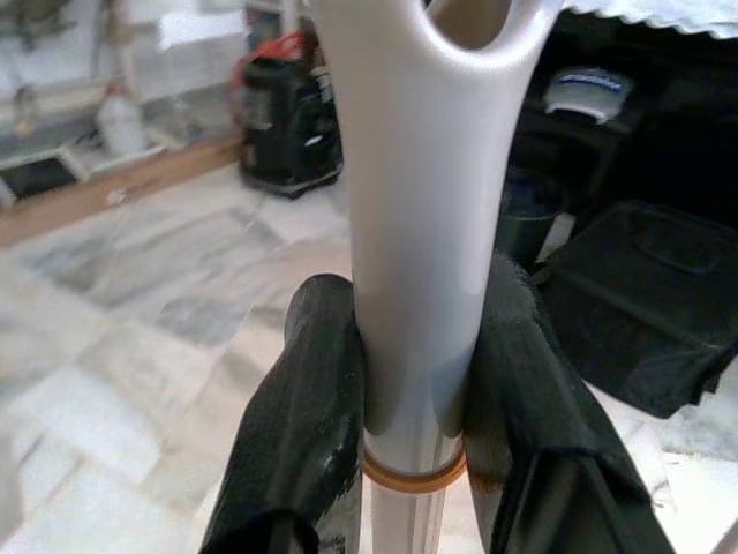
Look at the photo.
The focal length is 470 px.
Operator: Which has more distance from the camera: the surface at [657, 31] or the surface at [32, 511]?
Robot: surface at [657, 31]
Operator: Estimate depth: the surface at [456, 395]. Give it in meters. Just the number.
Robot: 0.078
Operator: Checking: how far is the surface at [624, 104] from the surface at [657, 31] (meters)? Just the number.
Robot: 0.160
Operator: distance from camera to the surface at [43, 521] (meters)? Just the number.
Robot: 0.765
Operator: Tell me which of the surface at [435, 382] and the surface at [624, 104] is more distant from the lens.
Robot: surface at [624, 104]
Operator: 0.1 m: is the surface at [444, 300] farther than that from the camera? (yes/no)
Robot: No.
